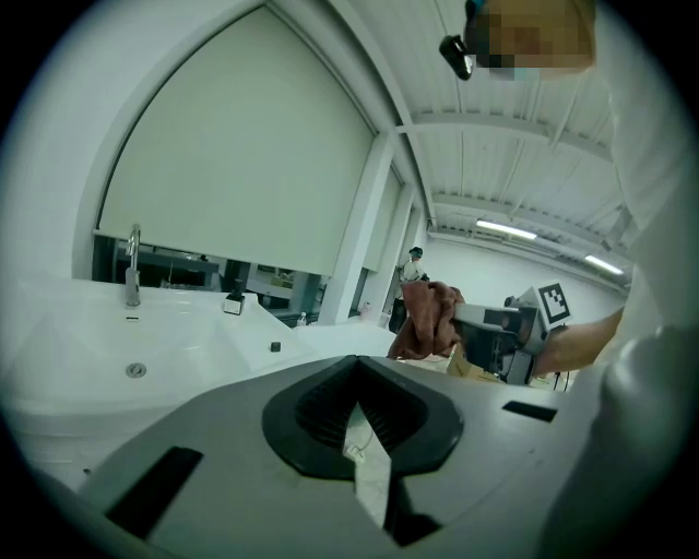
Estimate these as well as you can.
**Question:** How far does the surface at (x=209, y=277) lie from the point of view of this shot? Answer in cm.
**Answer:** 111.3

**Question:** What's the camera's distance to the surface at (x=451, y=216)? Answer in cm.
**Answer:** 302.9

**Question:** I'd like the distance from the camera to the surface at (x=380, y=371). Answer in cm.
**Answer:** 8.3

**Question:** Guess how far the surface at (x=413, y=230) is from the lens. Answer in cm.
**Answer:** 289.2

**Question:** Which has the larger distance to the camera, the surface at (x=297, y=270) or the surface at (x=415, y=295)?
**Answer:** surface at (x=297, y=270)

